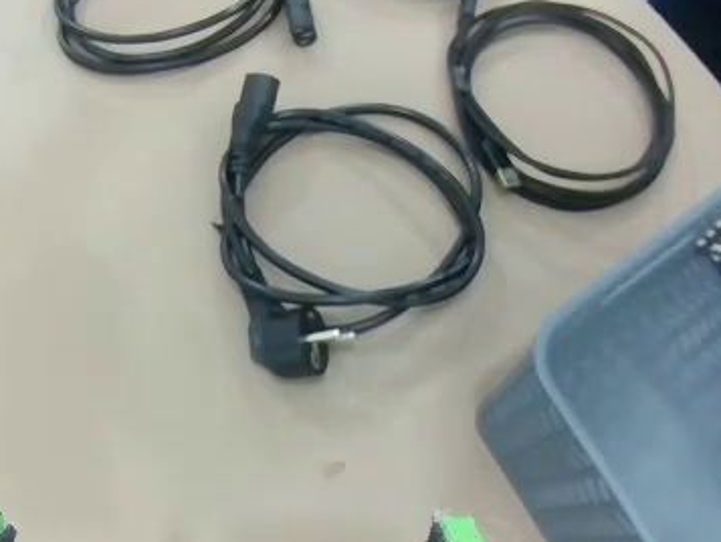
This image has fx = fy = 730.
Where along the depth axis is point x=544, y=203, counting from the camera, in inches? It's about 17.7 in away.
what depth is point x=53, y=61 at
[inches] It's roughly 17.8 in from the lens.
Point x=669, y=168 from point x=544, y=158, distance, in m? Close to 0.096 m.
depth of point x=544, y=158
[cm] 46.7 cm or so.
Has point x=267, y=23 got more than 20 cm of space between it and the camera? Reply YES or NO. YES.
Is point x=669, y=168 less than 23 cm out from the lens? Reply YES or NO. NO.
